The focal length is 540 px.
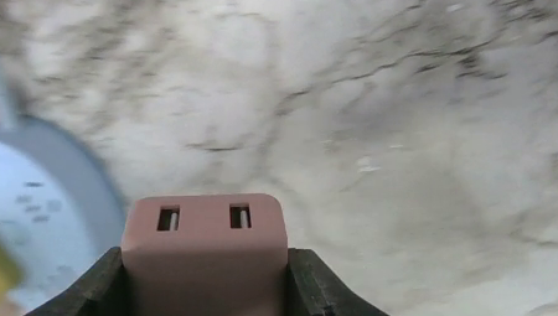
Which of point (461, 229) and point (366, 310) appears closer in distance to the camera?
point (366, 310)

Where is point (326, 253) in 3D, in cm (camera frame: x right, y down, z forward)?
(2.0, 4.2, 23.5)

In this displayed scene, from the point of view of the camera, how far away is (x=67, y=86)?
0.823ft

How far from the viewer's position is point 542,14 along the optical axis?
0.17m

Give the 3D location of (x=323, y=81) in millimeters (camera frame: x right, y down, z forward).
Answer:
(16, -28, 204)

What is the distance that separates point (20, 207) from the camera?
0.26 m

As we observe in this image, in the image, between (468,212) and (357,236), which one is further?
(357,236)

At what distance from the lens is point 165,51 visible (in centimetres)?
22.4

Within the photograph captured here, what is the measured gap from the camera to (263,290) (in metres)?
0.13

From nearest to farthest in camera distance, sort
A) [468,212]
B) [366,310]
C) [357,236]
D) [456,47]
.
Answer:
[366,310] < [456,47] < [468,212] < [357,236]

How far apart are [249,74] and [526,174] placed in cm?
10.6

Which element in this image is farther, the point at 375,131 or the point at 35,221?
the point at 35,221

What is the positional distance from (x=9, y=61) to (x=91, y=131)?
54mm

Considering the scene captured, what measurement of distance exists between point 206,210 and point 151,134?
117 mm

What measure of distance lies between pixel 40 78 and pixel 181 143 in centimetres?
8.0

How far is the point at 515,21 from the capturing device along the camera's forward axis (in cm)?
17.3

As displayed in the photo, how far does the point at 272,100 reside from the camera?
215mm

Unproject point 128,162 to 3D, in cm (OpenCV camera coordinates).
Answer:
(-7.3, 0.2, 25.7)

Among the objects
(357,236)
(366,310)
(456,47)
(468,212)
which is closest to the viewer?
(366,310)

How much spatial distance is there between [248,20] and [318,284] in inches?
4.83

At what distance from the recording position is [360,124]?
20.6cm

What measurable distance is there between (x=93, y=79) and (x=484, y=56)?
0.16 meters

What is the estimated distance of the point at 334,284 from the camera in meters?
0.11
